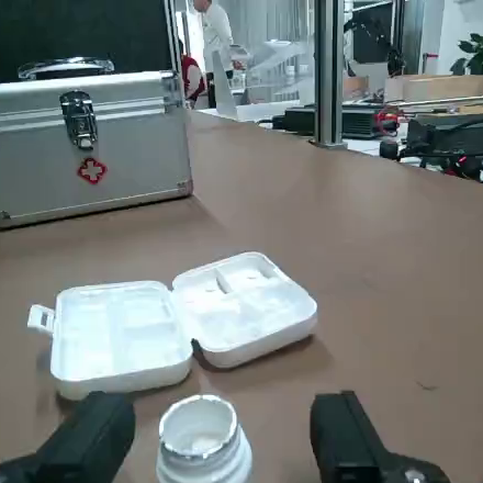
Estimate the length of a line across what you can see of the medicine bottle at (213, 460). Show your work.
Actual size: about 3.1 cm
Edge pixels: (156, 460), (251, 460)
Size in pixels = 251 - 156 = 95 px
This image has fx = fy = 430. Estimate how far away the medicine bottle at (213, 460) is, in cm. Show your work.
Distance from the camera = focal length * actual size / size in pixels = 430 * 3.1 / 95 = 14.0 cm
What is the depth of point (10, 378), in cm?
25.2
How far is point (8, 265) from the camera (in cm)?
41.1
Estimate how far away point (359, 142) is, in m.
0.90
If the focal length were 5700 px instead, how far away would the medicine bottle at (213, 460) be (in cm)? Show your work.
Distance from the camera = focal length * actual size / size in pixels = 5700 * 3.1 / 95 = 186.0 cm
